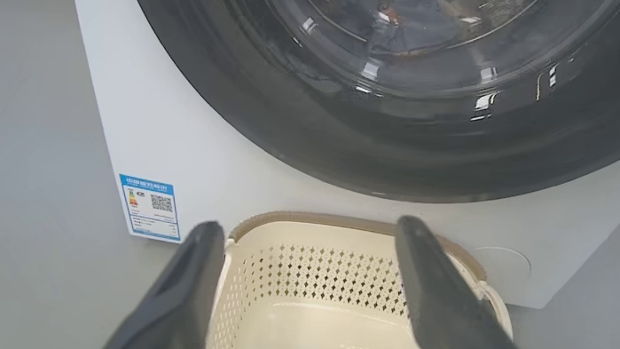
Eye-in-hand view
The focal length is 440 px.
Distance of point (161, 129) from the lens?
around 46.4 cm
Distance of point (167, 65) from the lens?
around 41.0 cm
Distance of point (472, 66) from the lens?
around 40.7 cm
Distance of point (66, 234) from the lens?
around 60.3 cm
Distance of point (338, 145) from the lens?
around 40.5 cm
Distance of point (284, 219) from the lens?
around 50.7 cm
